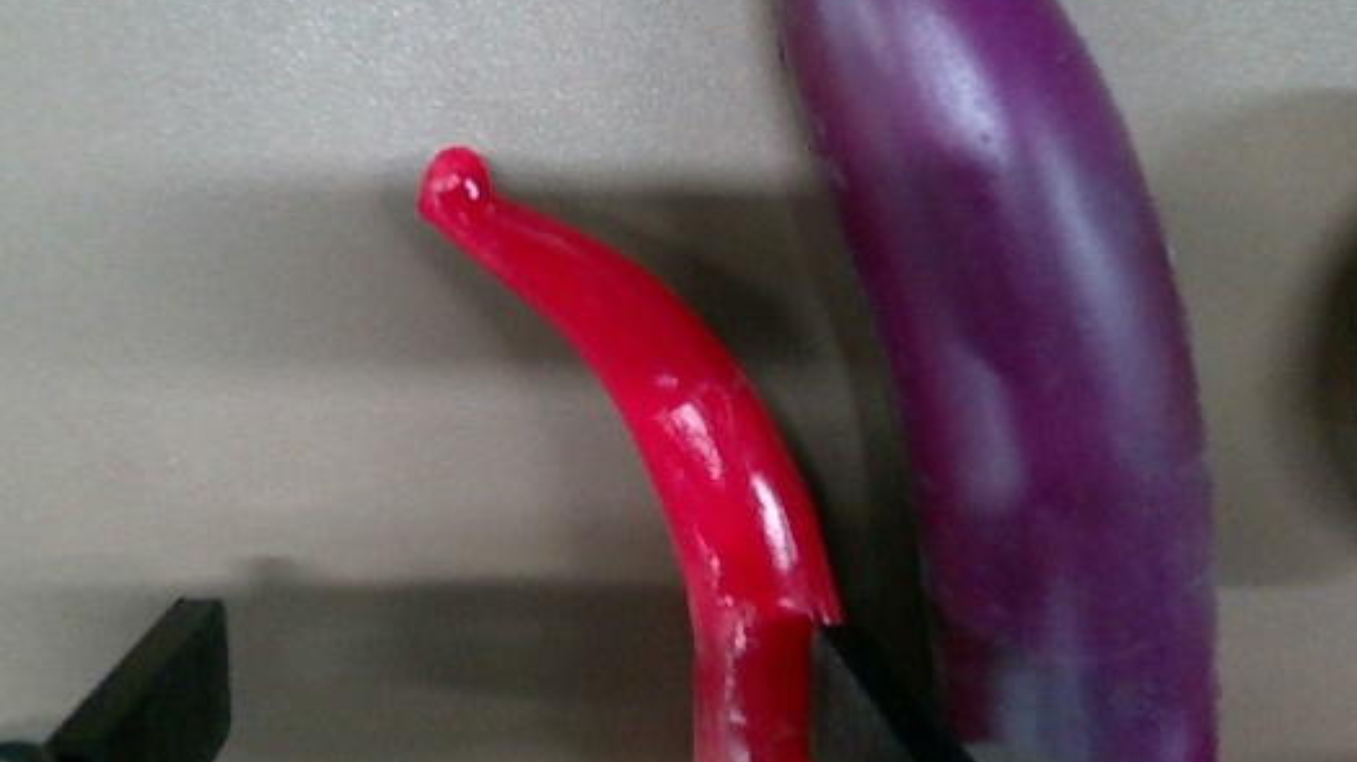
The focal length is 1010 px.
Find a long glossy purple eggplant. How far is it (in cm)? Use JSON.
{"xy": [969, 136], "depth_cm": 12.1}
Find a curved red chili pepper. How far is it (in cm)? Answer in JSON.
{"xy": [739, 506], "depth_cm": 14.2}
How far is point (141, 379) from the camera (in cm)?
15.8
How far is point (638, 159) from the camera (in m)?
0.16
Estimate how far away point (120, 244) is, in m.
0.16
